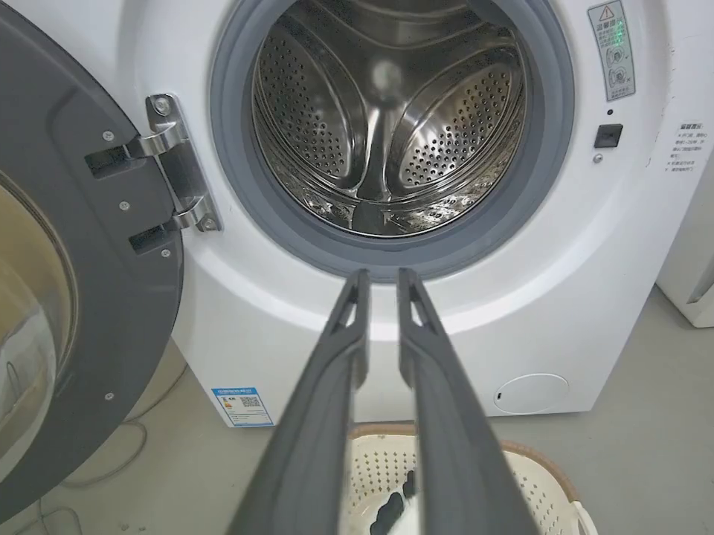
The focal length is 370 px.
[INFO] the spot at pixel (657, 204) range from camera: 33.9 centimeters
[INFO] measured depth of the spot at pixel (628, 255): 37.7 centimeters
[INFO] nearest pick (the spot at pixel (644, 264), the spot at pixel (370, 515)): the spot at pixel (644, 264)
